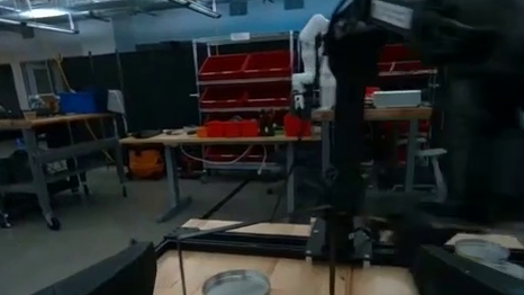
[request] does the gripper need to shift right to line up with the green-labelled can at pixel (237,288)
[reply] no
[request] vertical gripper-frame offset to the green-labelled can at pixel (237,288) in mm? No need to be exact. Answer in a sentence.
[reply] Offset is 146mm down.
[request] In the direction the fingers point, how far is the green-labelled can at pixel (237,288) ahead of the jaws in mm? No need to be exact. Tell me briefly.
[reply] Roughly 208mm ahead of the tips.
